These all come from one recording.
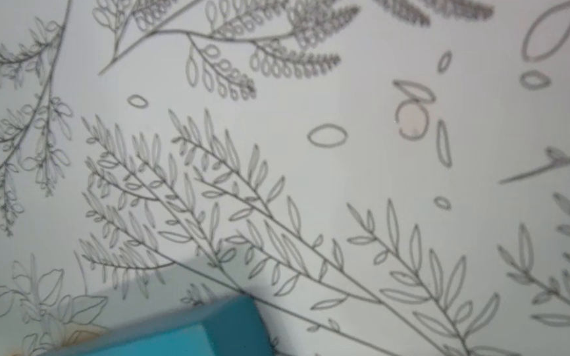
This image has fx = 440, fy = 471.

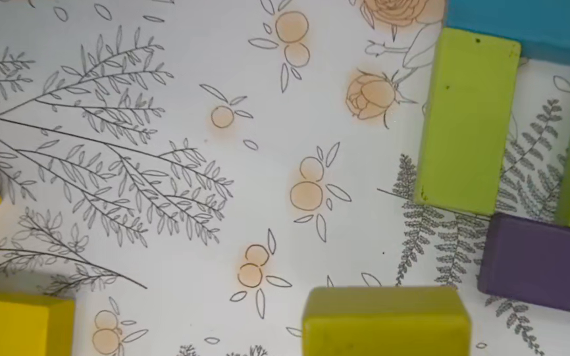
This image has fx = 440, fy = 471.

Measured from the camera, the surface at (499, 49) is 15.4 centimetres away.
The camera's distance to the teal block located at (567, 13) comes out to 15.1 centimetres.
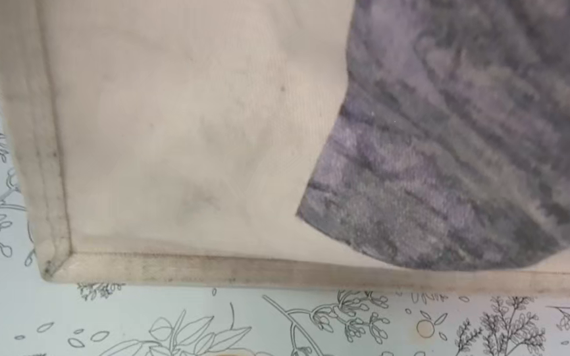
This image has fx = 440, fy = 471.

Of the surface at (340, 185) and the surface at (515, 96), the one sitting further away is the surface at (340, 185).
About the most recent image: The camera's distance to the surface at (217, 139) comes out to 15.8 centimetres.
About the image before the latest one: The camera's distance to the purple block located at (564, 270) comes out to 14.4 centimetres.
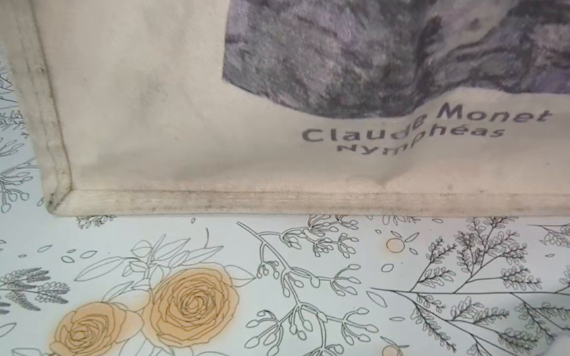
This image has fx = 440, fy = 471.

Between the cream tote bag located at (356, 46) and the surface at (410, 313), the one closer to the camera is the cream tote bag located at (356, 46).
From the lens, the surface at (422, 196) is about 22.7 centimetres away.
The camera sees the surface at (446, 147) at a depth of 21.9 centimetres.
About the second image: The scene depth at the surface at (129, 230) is 18.7 centimetres.
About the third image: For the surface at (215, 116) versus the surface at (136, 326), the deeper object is the surface at (136, 326).
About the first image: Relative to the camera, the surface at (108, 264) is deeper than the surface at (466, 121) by 5.8 centimetres.
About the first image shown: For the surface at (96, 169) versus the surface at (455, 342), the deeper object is the surface at (96, 169).
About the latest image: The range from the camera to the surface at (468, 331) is 17.2 centimetres.
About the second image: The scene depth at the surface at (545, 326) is 15.7 centimetres.
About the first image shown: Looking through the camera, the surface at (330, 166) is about 8.3 centimetres away.
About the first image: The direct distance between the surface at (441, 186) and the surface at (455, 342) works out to 2.7 centimetres.
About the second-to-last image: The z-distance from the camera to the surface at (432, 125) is 10.4 centimetres.
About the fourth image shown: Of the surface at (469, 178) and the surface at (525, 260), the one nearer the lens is the surface at (525, 260).
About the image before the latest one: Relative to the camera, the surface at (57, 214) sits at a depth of 19.8 centimetres.
